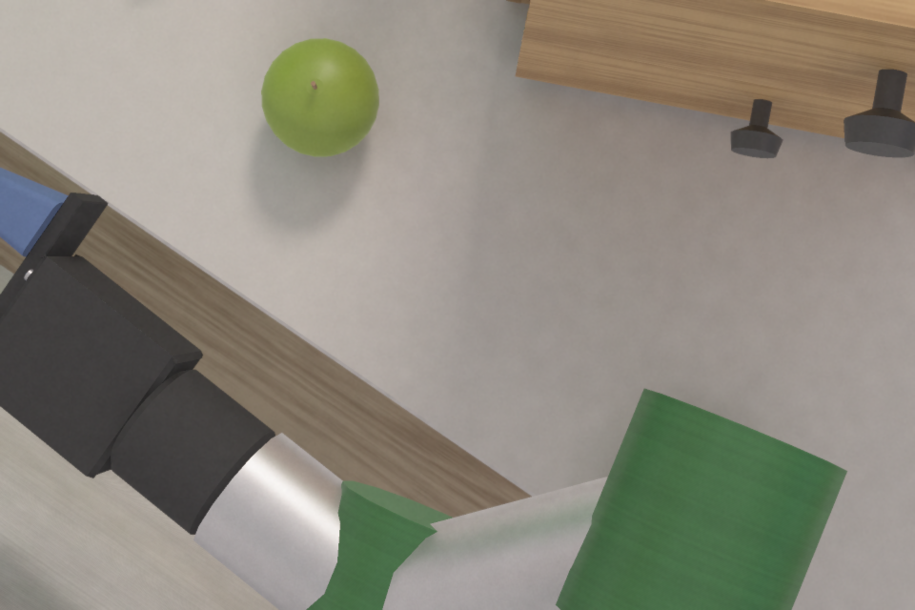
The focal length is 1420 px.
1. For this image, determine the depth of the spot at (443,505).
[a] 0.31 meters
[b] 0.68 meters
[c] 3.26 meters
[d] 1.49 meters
d
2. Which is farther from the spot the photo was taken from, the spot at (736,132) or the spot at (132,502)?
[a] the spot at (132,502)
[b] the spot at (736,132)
a
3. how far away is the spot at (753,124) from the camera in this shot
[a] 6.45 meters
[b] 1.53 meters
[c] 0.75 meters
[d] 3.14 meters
c
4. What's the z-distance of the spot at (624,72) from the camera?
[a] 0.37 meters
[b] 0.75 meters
b
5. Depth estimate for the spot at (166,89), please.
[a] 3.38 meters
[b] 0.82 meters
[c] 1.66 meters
b
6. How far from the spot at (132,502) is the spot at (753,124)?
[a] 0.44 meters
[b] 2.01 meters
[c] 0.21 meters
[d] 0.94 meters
a
